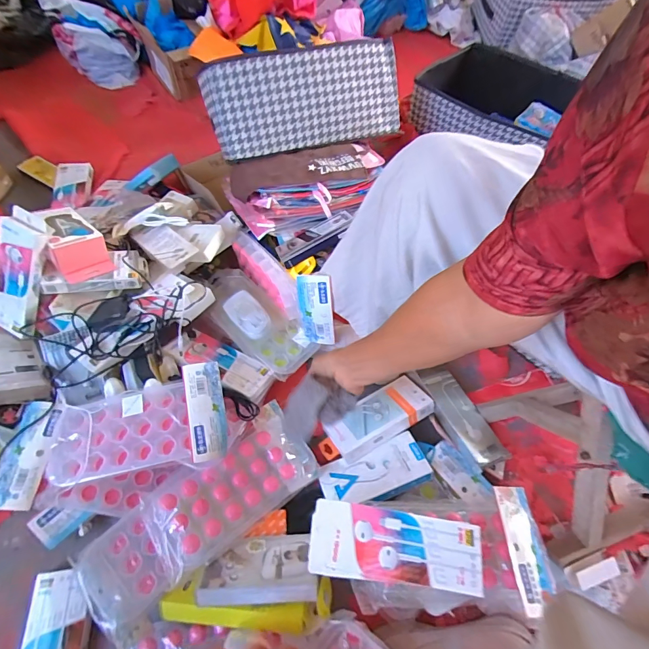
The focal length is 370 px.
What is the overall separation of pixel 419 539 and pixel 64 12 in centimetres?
164.7

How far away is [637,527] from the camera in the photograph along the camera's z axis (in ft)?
1.89

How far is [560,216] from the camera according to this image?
20.7 centimetres

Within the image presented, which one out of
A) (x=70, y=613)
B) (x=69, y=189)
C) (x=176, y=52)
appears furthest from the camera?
(x=176, y=52)

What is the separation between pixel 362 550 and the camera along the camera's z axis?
469mm

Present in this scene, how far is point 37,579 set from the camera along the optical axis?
0.54 m

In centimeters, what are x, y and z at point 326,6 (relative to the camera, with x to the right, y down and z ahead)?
(0.5, -104.4, 122.3)

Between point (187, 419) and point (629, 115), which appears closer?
point (629, 115)

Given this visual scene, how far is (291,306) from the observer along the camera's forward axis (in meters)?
0.68

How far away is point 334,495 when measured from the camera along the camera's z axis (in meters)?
0.59

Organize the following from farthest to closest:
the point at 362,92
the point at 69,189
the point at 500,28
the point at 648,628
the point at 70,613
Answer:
the point at 500,28 > the point at 69,189 > the point at 362,92 > the point at 70,613 > the point at 648,628

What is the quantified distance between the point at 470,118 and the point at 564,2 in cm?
77.8

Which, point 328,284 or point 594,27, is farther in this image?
point 594,27

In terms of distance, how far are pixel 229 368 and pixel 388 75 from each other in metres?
0.73

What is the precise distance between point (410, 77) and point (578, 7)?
560 mm

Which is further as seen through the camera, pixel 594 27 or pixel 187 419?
pixel 594 27

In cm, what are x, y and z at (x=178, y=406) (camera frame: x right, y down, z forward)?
(-22.1, 12.4, 56.5)

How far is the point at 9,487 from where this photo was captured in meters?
0.52

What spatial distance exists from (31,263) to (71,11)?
103.7 cm

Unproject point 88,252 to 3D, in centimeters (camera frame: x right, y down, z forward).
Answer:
(-40.5, -12.3, 64.0)

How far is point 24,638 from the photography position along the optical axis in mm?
502

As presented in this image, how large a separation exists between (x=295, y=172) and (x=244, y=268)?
8.71 inches

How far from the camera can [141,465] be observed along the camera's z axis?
0.53m
